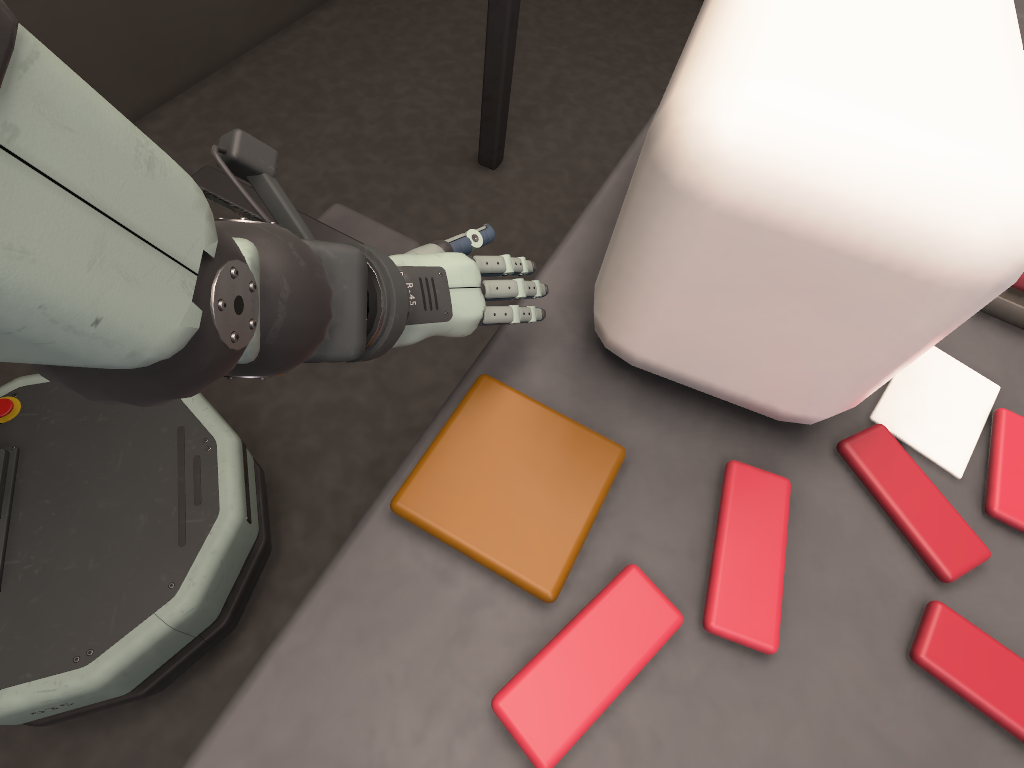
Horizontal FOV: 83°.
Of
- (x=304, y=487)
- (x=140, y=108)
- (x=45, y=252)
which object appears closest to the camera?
(x=45, y=252)

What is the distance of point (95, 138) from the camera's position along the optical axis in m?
0.129

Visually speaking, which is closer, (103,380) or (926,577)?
(103,380)

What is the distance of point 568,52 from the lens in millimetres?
2036

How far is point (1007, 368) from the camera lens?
529 mm

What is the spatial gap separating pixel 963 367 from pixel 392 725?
55.5cm

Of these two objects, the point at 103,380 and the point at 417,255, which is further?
the point at 417,255

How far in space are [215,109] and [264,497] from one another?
1.280m

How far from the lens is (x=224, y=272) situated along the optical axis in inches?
6.82

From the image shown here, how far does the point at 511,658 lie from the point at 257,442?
0.965 metres

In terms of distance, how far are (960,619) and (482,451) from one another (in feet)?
1.135

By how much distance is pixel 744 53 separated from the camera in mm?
310

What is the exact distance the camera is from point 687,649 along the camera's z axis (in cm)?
37.5

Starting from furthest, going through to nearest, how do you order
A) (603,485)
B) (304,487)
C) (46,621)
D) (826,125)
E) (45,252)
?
(304,487) → (46,621) → (603,485) → (826,125) → (45,252)

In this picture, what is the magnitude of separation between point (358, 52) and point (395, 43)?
136 mm

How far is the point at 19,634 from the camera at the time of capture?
74.6 cm

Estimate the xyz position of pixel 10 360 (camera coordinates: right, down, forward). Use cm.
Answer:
(-12.7, -0.6, 14.5)

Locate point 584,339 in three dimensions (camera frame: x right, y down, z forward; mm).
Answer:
(62, -38, 495)

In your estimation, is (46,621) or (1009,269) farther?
(46,621)

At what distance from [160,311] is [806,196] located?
0.291m

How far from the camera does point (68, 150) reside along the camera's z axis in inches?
4.83

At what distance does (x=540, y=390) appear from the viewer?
0.464 m

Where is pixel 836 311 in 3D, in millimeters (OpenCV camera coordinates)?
(189, -42, 334)
